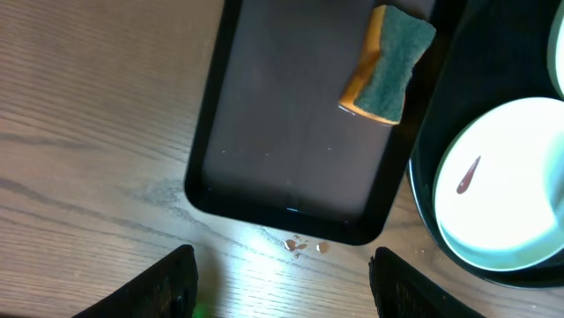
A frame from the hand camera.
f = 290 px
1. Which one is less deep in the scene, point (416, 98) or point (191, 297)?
That's point (191, 297).
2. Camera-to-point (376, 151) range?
It's roughly 29.3 cm from the lens.
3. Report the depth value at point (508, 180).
Its depth is about 31.0 cm.
